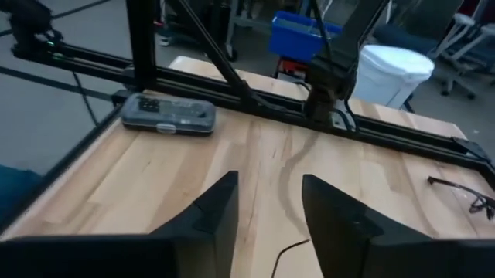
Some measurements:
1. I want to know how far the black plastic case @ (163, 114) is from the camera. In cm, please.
~42.0 cm
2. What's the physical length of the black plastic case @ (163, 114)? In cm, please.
~15.4 cm
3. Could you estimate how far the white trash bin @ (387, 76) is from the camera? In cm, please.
~142.5 cm
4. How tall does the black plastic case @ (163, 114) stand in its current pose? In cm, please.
~3.1 cm
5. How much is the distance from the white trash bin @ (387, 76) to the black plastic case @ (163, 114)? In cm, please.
~141.1 cm
